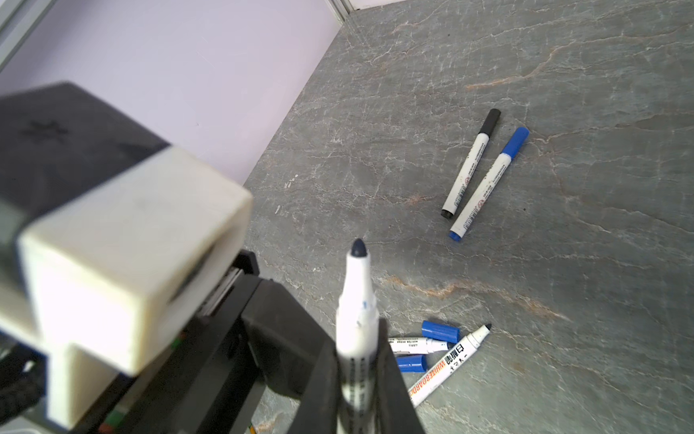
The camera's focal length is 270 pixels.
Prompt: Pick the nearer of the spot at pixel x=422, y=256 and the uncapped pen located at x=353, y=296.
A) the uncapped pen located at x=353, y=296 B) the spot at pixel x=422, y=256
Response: A)

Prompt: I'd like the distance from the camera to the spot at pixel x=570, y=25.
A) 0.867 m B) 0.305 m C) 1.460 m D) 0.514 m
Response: B)

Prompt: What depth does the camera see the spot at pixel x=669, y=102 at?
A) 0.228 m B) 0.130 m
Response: A)

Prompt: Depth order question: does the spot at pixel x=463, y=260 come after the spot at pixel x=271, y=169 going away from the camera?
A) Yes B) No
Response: B)

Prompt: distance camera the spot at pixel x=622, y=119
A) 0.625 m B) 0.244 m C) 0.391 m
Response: B)

